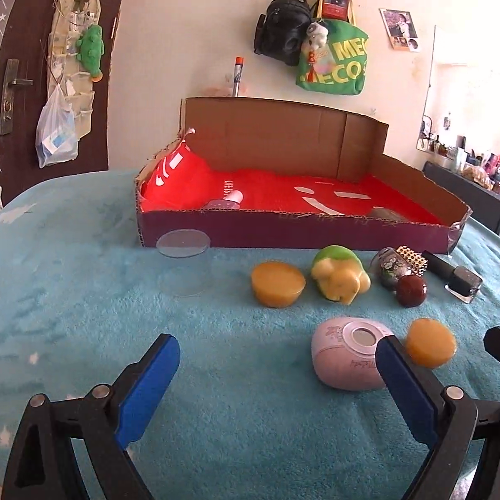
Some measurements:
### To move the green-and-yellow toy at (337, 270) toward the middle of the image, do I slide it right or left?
Left

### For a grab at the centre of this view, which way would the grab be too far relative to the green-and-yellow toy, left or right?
Left

